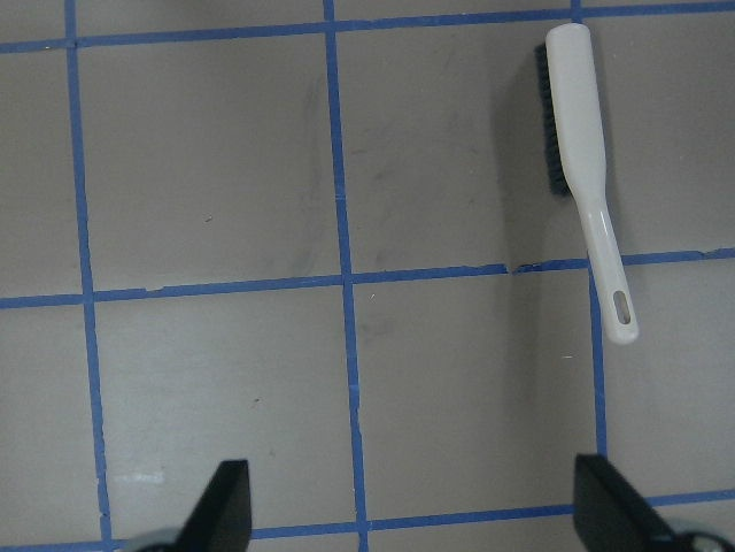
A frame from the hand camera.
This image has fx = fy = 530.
- How far must I push the gripper forward so the fingertips line up with the brush at pixel (567, 83) (inches)? Number only.
= 12
- For the next grasp on the brush at pixel (567, 83), shift left or shift right?
= right
- vertical distance from gripper axis to the brush at pixel (567, 83) (gripper frame) (inches)? Number only. Positive means down.
= -8
